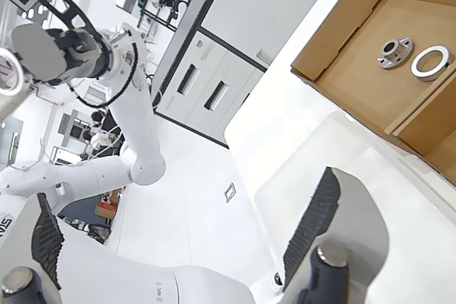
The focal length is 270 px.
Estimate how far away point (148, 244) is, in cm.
370.8
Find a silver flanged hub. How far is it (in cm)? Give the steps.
Location: (397, 50)
Opposite edges: (381, 66), (409, 38)
Apparent span = sqrt((409 - 381)^2 + (66 - 38)^2) = 40 px
Physical span: about 6.0 cm
Distance = focal length * physical span / apparent span = 270 * 6.0 / 40 = 40.5 cm
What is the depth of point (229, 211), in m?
2.275
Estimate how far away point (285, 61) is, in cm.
74.8
